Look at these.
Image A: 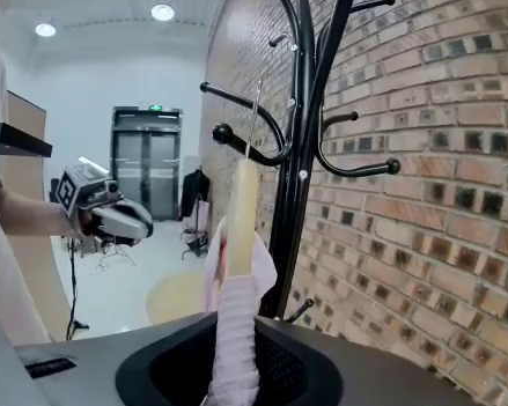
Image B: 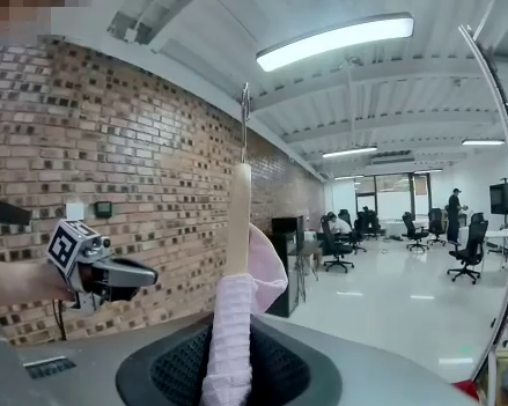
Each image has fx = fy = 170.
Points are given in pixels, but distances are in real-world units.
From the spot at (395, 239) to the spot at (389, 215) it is 1.18 m.
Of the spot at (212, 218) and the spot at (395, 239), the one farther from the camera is the spot at (395, 239).
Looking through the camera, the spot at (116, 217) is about 0.96 m away.
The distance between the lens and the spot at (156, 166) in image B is 1.27 m.
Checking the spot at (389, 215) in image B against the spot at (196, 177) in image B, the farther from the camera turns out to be the spot at (389, 215) in image B.
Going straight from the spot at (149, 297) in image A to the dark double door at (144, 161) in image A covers 4.30 m.
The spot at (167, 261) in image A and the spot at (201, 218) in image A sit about 0.90 m from each other.
